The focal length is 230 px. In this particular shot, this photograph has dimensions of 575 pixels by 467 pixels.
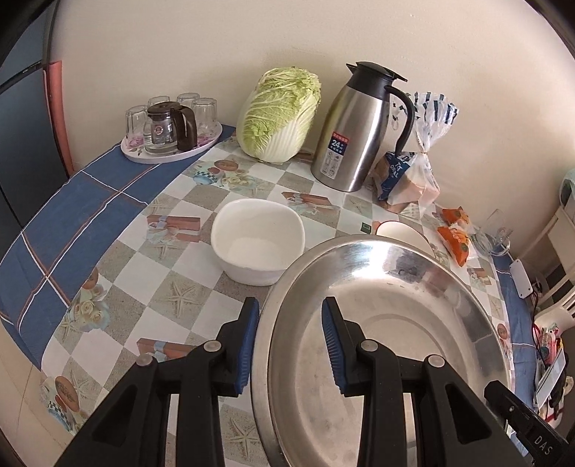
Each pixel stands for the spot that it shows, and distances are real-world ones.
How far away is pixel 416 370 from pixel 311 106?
1.425 ft

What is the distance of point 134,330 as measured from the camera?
8.21 inches

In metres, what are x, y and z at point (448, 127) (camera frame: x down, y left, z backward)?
(-0.211, -0.310, -0.326)

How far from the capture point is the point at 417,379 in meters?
0.062

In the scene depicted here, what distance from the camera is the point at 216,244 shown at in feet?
0.814

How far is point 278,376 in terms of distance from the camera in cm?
11.0

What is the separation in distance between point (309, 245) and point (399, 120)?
1.041 ft

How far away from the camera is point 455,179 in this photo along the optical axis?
0.491 meters

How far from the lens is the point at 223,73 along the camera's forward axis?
0.487 metres

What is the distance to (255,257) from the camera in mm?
316

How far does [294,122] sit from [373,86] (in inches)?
6.51

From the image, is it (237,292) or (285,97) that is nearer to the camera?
(237,292)

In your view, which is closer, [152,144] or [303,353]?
[303,353]

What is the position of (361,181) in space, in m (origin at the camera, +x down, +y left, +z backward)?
(-0.116, -0.162, -0.476)

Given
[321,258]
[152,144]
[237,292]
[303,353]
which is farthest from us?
[152,144]

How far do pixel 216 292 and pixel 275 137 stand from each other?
0.304m

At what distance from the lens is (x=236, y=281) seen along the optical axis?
28.3 centimetres

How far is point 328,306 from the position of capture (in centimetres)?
11.0

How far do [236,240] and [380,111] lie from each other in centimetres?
35.0

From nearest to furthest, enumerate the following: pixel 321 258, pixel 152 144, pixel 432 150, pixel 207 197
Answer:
pixel 321 258 → pixel 207 197 → pixel 152 144 → pixel 432 150

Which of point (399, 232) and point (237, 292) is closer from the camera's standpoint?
point (237, 292)

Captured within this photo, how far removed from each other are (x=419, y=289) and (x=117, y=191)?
1.645 ft

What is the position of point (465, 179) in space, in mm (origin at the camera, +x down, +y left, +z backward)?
(-157, -493, -477)
